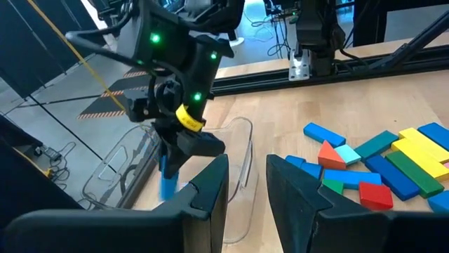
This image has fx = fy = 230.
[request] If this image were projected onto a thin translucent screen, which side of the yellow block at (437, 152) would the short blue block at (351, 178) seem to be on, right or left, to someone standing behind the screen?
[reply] right
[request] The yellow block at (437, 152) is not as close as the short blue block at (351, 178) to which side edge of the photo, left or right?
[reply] left
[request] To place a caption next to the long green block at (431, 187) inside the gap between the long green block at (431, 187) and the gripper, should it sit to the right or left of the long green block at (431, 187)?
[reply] left
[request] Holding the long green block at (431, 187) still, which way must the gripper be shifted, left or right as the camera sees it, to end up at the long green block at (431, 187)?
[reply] right
